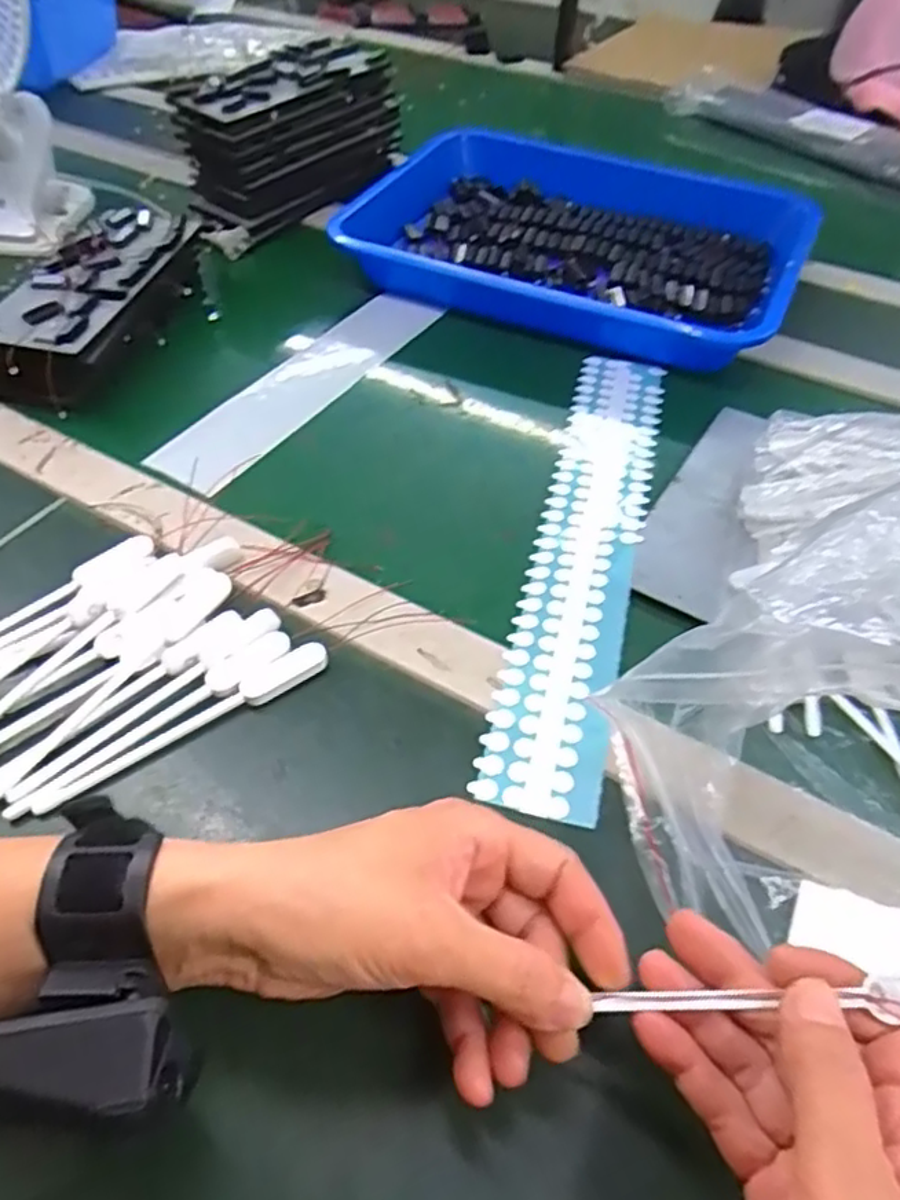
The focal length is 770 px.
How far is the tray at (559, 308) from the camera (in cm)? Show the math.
Endpoints: (340, 212), (791, 302)
Real size ~ 40.2 cm
Size in pixels = sqrt((791 - 340)**2 + (302 - 212)**2) = 460 px
Depth = focal length * real size / size in pixels = 770 * 40.2 / 460 = 67.3 cm
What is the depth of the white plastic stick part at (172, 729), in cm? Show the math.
Endpoints: (3, 813), (319, 643)
Real size ~ 17.1 cm
Size in pixels = sqrt((319 - 3)**2 + (813 - 643)**2) = 359 px
Depth = focal length * real size / size in pixels = 770 * 17.1 / 359 = 36.7 cm
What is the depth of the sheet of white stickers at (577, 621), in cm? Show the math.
Endpoints: (622, 361), (532, 815)
Real size ~ 28.2 cm
Size in pixels = sqrt((622 - 532)**2 + (815 - 361)**2) = 463 px
Depth = focal length * real size / size in pixels = 770 * 28.2 / 463 = 46.9 cm
